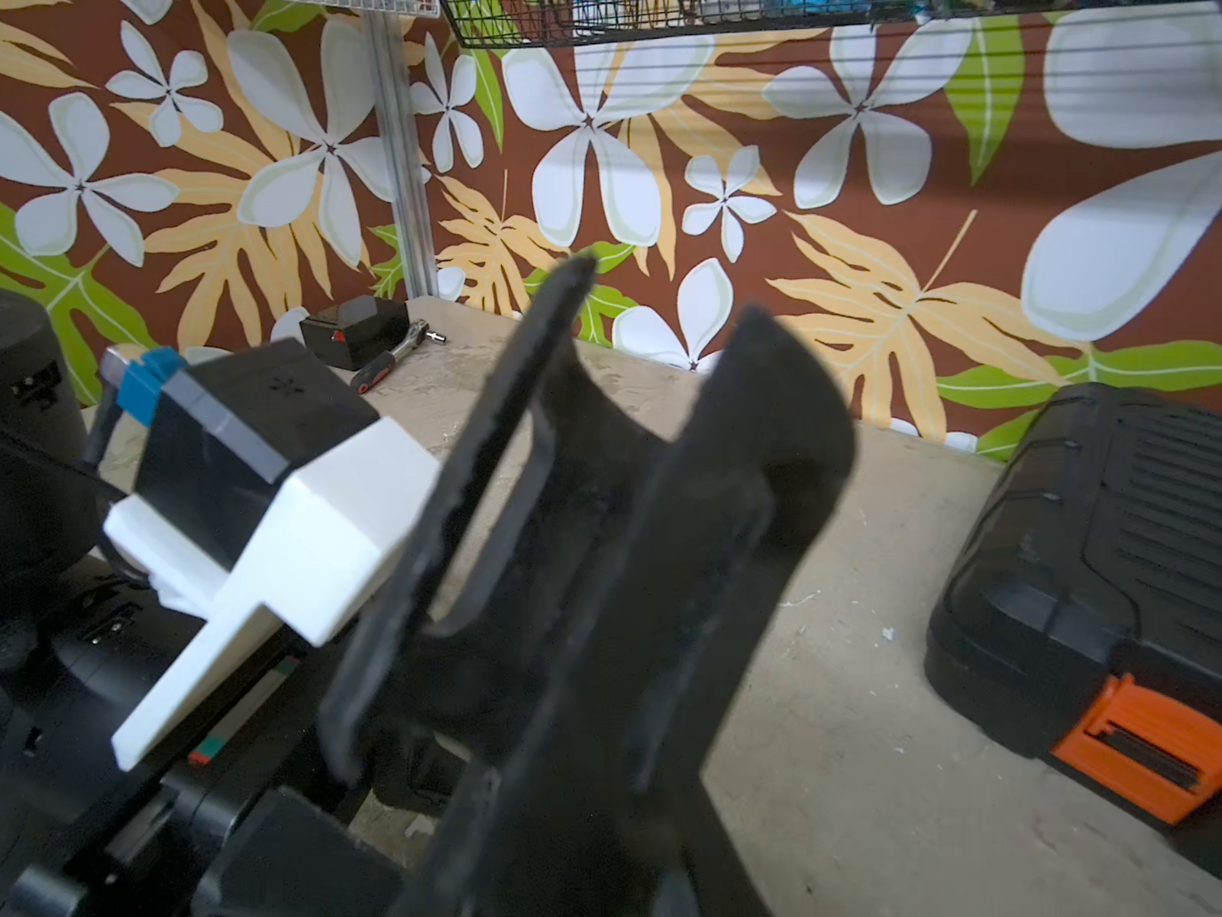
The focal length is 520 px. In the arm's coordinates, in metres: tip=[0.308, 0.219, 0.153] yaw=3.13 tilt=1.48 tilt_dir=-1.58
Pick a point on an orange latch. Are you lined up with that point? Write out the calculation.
Orange latch: pixel (1158, 753)
Spot straight below the gripper: (576, 751)
Gap right in the picture: about 0.211 m
Gap up in the picture: about 0.055 m
Picture right, in the arm's axes = (cos(yaw), sin(yaw)) = (cos(3.13), sin(3.13)) = (-1.000, 0.012)
Picture up, in the arm's axes = (-sin(yaw), cos(yaw)) = (-0.012, -1.000)
Move = gap right * picture right + gap up * picture up = 0.211 * (-1.000, 0.012) + 0.055 * (-0.012, -1.000) = (-0.212, -0.052) m
New position = tip + move = (0.308, 0.219) + (-0.212, -0.052) = (0.096, 0.167) m
Length of the move = sqrt((-0.212)^2 + (-0.052)^2) = 0.218 m
Lined up (within 0.02 m)? 0.218 >= 0.02, so no
